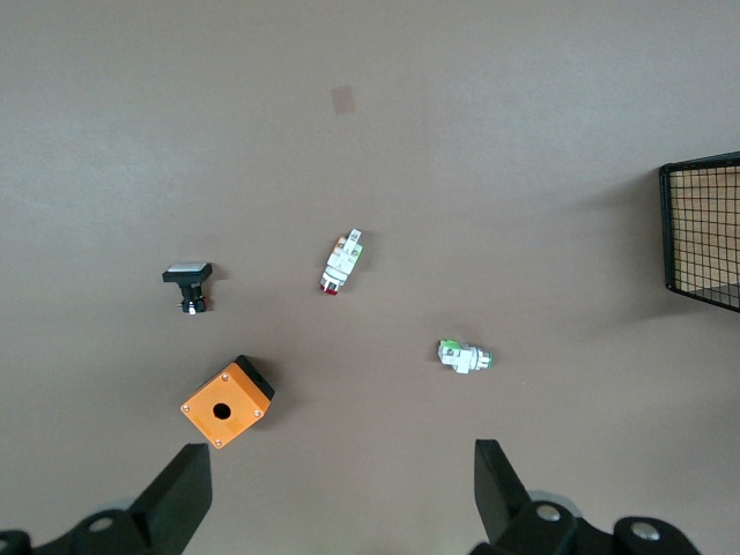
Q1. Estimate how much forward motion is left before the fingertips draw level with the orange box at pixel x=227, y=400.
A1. 358 mm

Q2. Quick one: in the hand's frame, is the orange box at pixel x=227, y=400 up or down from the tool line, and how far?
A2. down: 110 mm

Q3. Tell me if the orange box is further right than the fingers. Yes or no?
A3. no

